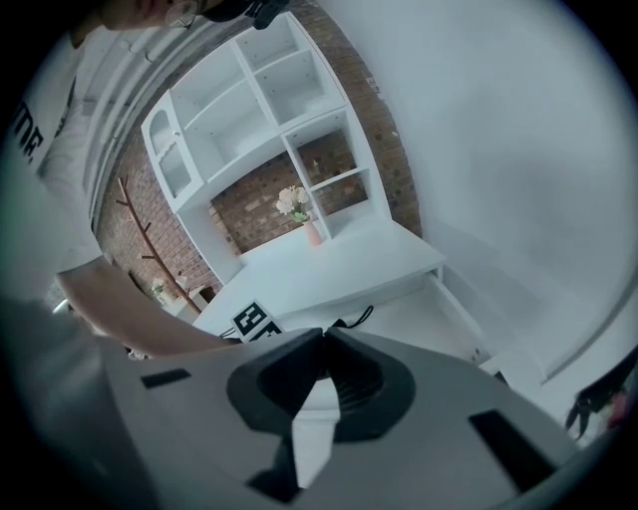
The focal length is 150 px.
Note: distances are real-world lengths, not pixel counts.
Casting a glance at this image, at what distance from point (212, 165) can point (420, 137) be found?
108.1 cm

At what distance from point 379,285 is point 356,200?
27.03 inches

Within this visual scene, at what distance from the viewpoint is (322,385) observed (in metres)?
0.304

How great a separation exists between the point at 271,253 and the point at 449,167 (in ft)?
3.488

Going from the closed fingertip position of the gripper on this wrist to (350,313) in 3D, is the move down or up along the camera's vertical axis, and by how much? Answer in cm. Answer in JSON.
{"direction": "down", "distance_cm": 13.7}

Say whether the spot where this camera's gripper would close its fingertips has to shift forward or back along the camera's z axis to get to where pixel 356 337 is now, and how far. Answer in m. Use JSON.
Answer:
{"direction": "back", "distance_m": 0.024}

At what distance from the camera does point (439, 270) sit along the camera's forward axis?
13.33 inches

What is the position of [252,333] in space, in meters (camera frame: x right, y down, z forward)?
(-0.122, 0.134, 0.229)

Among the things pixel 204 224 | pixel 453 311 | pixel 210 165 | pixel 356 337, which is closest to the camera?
pixel 356 337

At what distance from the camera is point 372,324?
40.8cm

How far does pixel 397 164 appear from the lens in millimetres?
794

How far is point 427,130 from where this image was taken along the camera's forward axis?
0.487m

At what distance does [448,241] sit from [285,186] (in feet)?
3.344

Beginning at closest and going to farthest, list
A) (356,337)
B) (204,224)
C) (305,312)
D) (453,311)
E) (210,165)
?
(356,337) < (453,311) < (305,312) < (210,165) < (204,224)

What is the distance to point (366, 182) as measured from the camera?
2.298 ft

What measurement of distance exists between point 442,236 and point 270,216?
109.1 cm

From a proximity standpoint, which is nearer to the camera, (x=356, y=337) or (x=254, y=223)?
(x=356, y=337)

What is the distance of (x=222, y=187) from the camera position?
2.491 ft

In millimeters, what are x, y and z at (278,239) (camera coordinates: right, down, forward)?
(-289, -107, 942)

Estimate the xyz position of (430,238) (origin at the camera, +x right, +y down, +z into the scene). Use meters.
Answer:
(0.738, -0.121, 0.909)

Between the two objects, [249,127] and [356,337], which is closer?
[356,337]

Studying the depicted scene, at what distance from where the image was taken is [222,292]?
2.470ft

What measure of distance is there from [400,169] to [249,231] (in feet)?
3.583

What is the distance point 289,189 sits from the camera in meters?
0.607

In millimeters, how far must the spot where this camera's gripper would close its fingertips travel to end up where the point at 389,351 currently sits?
60

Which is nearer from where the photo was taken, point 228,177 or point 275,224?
point 228,177

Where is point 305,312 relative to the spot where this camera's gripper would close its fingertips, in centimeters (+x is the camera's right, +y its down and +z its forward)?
(-4.3, 10.4, 29.5)
